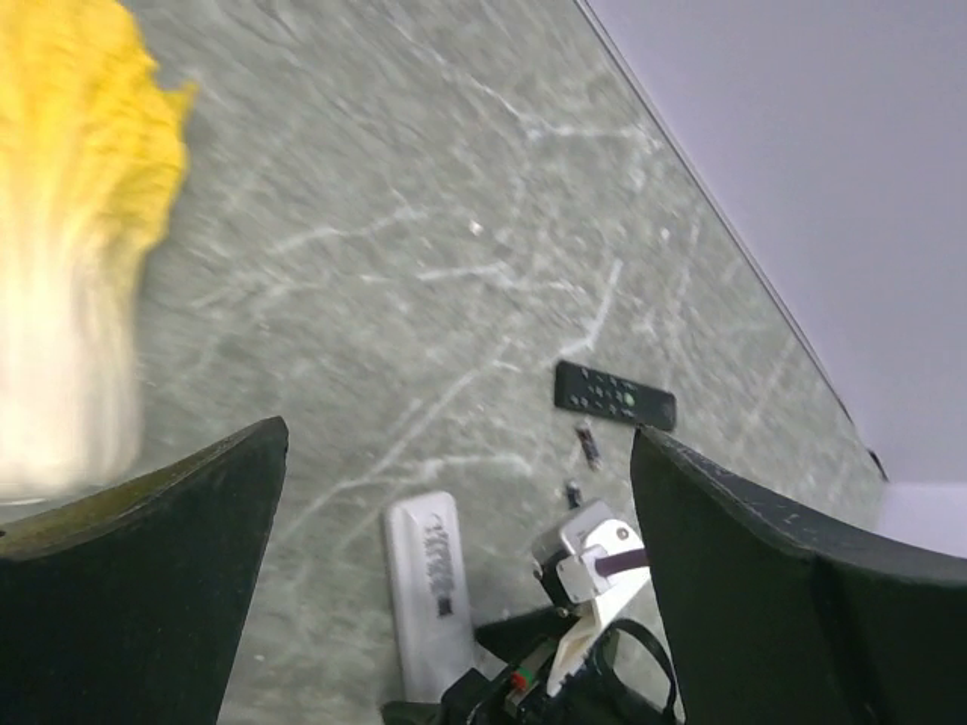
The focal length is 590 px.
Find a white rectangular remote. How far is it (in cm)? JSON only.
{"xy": [431, 597], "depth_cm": 36.1}
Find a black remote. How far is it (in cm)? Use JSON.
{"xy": [590, 391], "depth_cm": 48.7}
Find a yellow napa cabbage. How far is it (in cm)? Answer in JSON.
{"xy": [92, 147], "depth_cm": 22.0}
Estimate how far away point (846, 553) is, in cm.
7.4
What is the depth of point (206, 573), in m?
0.106
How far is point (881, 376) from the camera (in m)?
0.798
